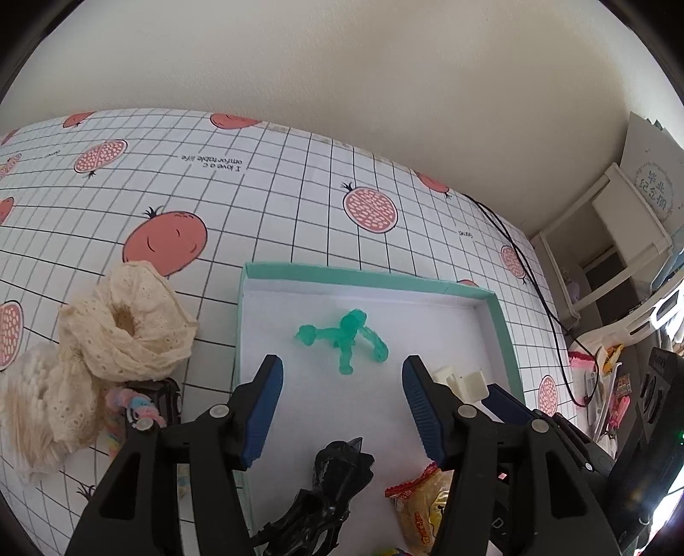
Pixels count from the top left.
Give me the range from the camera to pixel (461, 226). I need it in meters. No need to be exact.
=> Around 0.32 m
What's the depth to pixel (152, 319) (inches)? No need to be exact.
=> Around 4 in
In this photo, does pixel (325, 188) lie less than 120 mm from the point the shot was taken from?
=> Nope
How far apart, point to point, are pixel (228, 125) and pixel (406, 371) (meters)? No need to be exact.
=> Around 0.32 m
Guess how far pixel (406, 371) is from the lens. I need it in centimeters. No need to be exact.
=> Around 11 cm
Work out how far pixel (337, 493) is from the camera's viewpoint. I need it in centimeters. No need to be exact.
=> Around 10 cm
